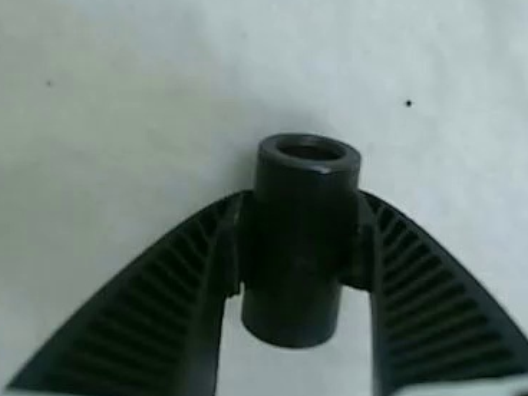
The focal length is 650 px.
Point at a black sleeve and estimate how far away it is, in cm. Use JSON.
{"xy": [300, 277], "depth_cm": 11.2}
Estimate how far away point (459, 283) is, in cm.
9.9
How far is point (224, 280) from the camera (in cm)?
11.0
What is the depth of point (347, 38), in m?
0.114
